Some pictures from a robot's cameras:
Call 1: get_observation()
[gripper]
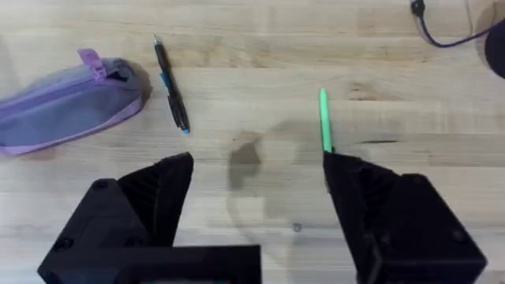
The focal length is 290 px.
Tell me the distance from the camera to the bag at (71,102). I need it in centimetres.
Approx. 32.8 centimeters.

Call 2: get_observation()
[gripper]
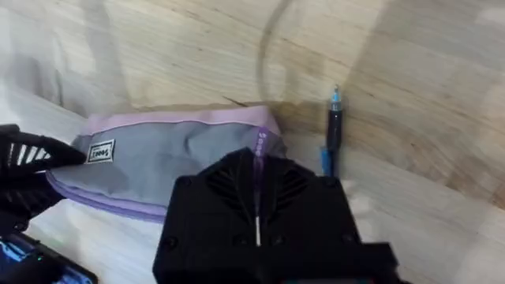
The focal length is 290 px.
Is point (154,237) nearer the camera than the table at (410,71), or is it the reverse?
The table at (410,71).

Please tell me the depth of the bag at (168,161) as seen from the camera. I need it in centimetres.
Approx. 22.3 centimeters.

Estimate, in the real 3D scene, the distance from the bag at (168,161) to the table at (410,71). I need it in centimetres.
Approx. 19.0 centimeters.

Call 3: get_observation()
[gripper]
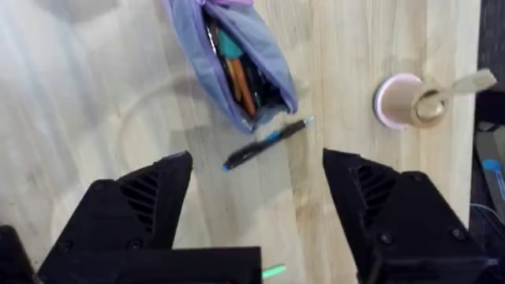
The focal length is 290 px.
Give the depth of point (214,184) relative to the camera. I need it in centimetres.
Approx. 41.4 centimeters.

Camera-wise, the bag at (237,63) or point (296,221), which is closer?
The bag at (237,63).

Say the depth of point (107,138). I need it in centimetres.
Approx. 37.3 centimeters.

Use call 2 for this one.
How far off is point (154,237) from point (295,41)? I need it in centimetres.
Approx. 30.6 centimeters.

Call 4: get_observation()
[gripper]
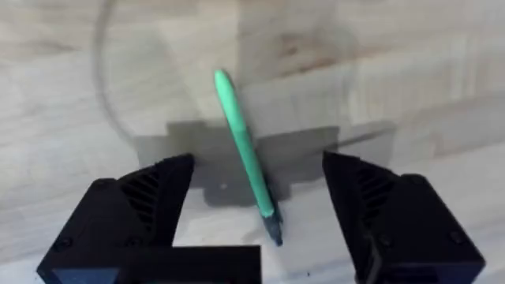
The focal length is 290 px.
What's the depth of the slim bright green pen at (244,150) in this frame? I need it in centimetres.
Approx. 20.0 centimeters.

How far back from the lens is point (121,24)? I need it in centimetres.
Approx. 16.9 centimeters.

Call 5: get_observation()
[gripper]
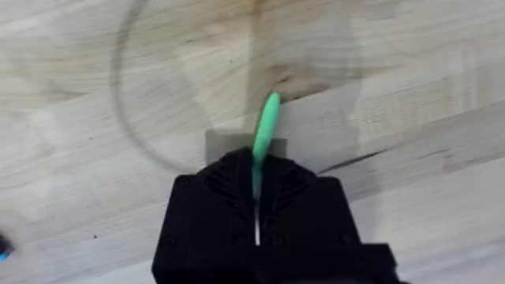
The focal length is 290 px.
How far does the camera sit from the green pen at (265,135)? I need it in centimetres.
Approx. 19.0 centimeters.

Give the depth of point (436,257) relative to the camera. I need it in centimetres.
Approx. 24.4 centimeters.

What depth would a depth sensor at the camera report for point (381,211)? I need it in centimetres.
Approx. 22.6 centimeters.

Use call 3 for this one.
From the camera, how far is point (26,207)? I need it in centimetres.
Approx. 37.7 centimeters.

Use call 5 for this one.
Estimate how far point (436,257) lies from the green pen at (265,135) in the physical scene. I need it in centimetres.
Approx. 18.8 centimeters.

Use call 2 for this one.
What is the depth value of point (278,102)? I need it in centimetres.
Approx. 24.9 centimeters.

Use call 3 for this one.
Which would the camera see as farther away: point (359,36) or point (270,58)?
Point (359,36).

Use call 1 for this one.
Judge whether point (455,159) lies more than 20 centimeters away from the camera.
Yes.

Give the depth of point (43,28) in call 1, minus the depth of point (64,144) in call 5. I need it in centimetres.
22.4 centimeters.

